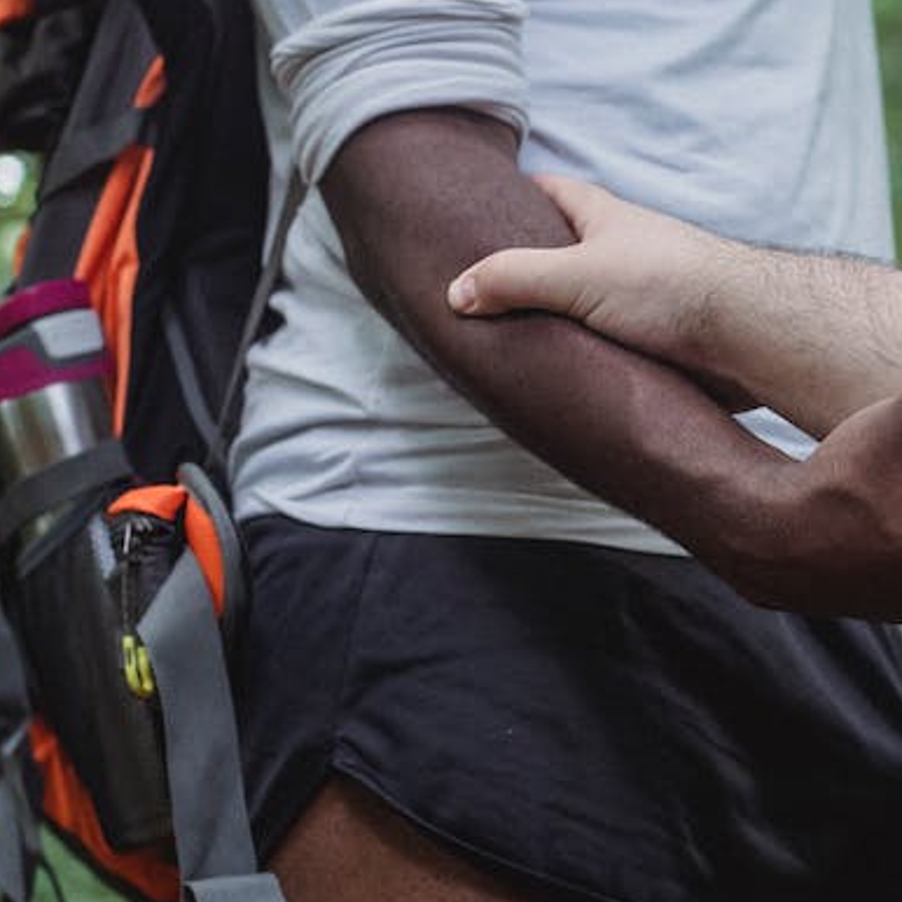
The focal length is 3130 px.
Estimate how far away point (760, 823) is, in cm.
129.9
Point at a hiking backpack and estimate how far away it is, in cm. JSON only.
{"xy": [113, 489], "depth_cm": 136.3}
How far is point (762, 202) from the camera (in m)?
1.314
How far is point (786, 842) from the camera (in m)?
1.308
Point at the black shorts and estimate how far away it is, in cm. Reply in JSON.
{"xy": [611, 741], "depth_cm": 127.8}
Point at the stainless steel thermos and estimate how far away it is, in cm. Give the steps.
Pixel: (68, 545)
Edges: (22, 293), (125, 849)
Size in the image = sqrt((125 - 22)**2 + (849 - 293)**2) = 565 px
Physical size ~ 24.7 cm
Depth = focal length * physical size / size in the image = 3130 * 24.7 / 565 = 136.8 cm
